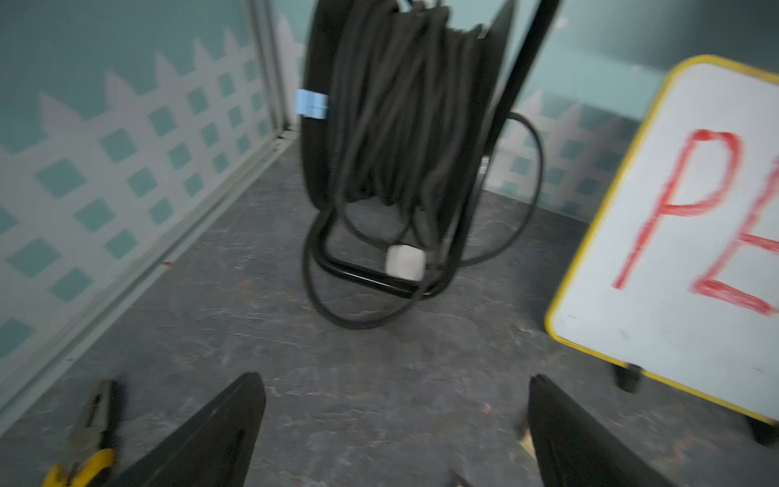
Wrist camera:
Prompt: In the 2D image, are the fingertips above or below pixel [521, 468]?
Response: Above.

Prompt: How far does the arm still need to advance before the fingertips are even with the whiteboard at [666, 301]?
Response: 0.160m.

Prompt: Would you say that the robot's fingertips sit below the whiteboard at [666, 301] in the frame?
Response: Yes.

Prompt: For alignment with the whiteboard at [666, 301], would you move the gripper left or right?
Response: Right.

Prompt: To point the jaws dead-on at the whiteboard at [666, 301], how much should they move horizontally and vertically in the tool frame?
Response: Right: 0.283m / down: 0.096m.

